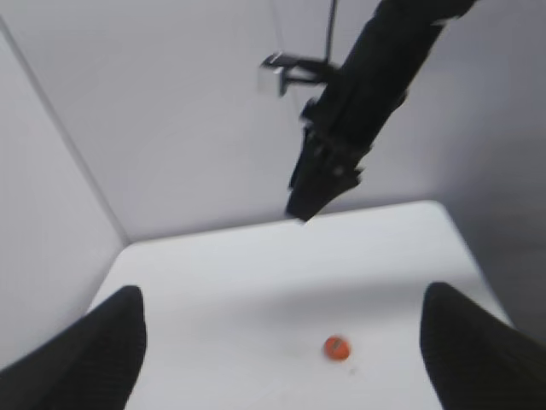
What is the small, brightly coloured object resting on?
The white table

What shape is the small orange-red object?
The small orange-red object looks roughly round.

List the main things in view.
Small orange-red object, white surface, black mechanical arm, grey wall, dark gripper fingers

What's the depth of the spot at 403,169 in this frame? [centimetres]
67.2

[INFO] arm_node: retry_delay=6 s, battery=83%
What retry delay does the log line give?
The log line gives a retry delay of 6 s.

